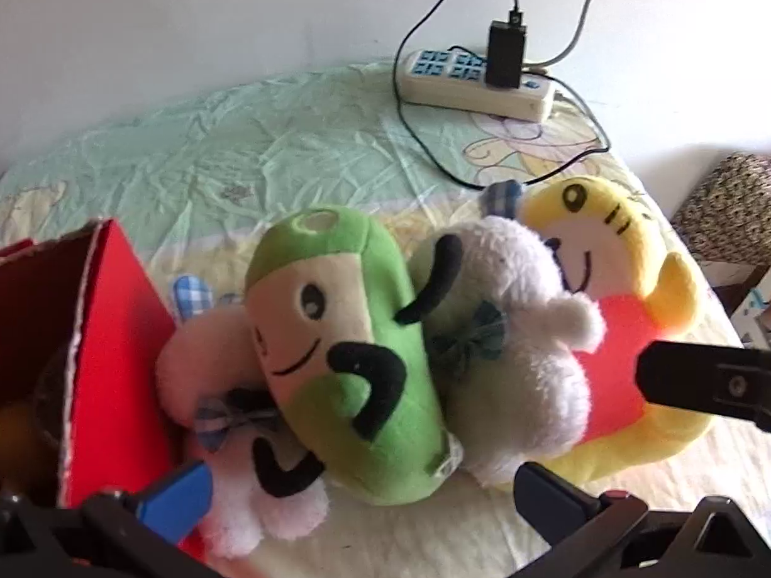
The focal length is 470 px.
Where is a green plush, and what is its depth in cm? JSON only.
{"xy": [348, 361], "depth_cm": 15.6}
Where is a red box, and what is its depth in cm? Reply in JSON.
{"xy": [9, 336], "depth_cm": 22.3}
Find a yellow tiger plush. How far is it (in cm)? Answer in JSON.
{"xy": [631, 285], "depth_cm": 20.6}
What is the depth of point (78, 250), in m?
0.19
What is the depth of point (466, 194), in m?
0.37
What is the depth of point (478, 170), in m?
0.39
